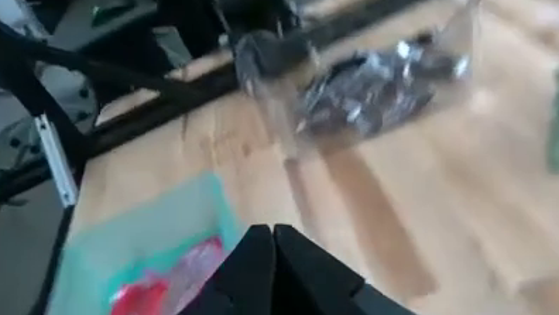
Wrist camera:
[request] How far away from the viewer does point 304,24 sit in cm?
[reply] roughly 72.3 cm
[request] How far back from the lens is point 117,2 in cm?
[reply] roughly 119.2 cm
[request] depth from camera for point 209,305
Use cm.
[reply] roughly 6.6 cm
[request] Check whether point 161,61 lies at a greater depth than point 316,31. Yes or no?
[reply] yes
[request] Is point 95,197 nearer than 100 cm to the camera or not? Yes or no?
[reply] yes
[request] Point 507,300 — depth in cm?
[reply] roughly 34.1 cm
